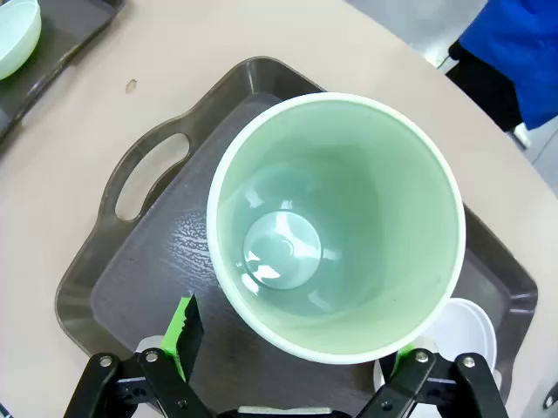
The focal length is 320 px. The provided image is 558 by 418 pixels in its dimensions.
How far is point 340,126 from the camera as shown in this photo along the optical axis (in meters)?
0.117

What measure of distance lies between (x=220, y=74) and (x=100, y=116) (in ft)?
0.397

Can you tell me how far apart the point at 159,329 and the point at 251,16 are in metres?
0.318

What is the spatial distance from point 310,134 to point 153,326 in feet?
0.655

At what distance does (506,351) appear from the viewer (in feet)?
0.828

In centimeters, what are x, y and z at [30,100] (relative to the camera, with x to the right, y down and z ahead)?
(-25.9, -11.8, 23.6)

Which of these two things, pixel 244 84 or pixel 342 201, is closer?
pixel 342 201

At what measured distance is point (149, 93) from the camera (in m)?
0.263

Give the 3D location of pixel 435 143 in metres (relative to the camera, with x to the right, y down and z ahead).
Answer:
(0.157, -0.075, 0.296)

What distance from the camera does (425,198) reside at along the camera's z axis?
0.382ft

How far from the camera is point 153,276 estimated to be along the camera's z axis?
23.7 centimetres

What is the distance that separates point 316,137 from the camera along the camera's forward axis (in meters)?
0.125

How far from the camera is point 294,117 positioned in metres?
0.106

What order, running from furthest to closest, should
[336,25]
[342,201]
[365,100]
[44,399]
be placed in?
1. [336,25]
2. [44,399]
3. [342,201]
4. [365,100]

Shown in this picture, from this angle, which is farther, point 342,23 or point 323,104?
point 342,23

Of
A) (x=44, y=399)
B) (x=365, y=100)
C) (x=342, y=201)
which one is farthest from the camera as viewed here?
(x=44, y=399)

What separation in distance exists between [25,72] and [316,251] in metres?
0.365

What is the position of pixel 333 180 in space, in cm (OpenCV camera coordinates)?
(2.6, -1.8, 16.1)

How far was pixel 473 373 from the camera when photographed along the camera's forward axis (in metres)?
0.087

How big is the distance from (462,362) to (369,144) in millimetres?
93

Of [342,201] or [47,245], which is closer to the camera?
[342,201]

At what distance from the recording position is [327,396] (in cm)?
23.9

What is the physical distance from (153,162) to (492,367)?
1.116ft
